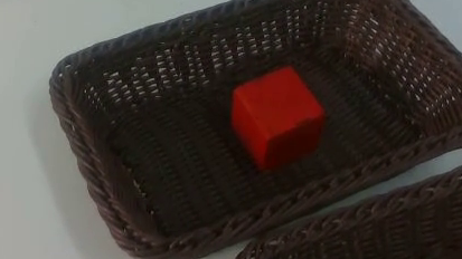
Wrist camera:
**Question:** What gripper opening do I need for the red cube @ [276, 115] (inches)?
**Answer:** 2.5 inches.

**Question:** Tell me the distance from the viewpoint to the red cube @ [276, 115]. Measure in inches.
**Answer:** 19.1 inches.

